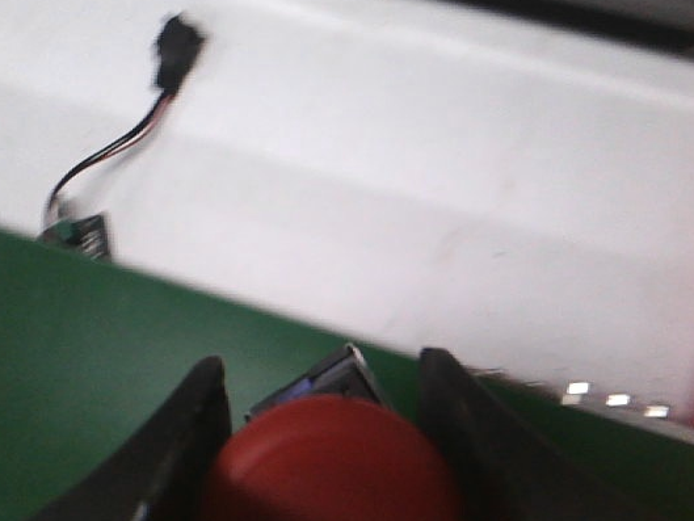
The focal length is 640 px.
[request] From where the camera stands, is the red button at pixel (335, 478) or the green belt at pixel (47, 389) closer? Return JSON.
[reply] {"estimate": "red button"}
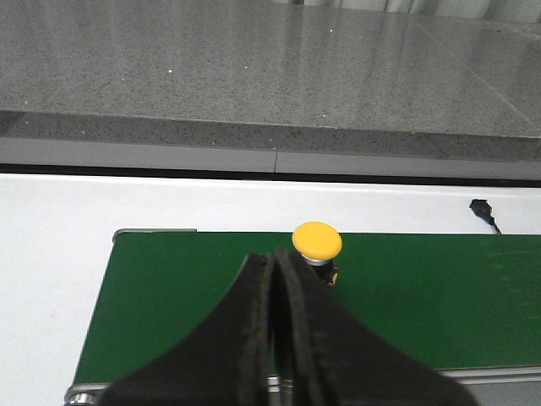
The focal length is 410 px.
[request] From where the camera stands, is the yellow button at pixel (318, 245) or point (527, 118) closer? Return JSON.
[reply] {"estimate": "yellow button at pixel (318, 245)"}
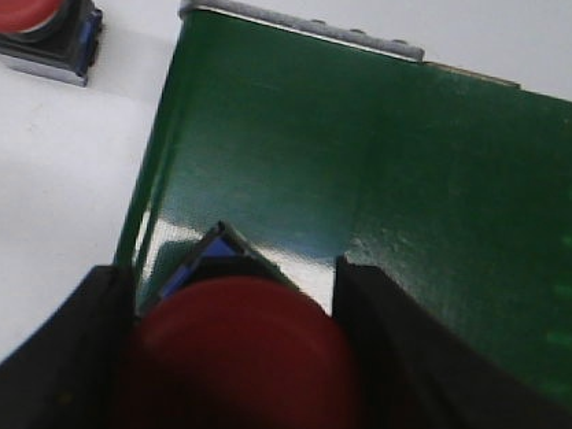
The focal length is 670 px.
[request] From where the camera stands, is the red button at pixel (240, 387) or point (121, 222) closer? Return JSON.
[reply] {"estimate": "red button at pixel (240, 387)"}
